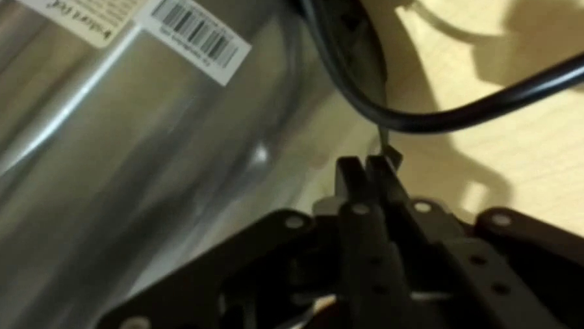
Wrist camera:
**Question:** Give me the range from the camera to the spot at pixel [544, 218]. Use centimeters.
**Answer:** 31.7

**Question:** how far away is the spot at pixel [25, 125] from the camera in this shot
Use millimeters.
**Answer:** 150

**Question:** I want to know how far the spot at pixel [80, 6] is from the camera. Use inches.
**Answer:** 6.4

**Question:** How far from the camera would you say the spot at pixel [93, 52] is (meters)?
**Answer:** 0.159

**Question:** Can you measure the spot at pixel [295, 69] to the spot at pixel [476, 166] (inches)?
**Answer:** 6.6

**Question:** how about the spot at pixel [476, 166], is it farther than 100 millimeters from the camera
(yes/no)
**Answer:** yes

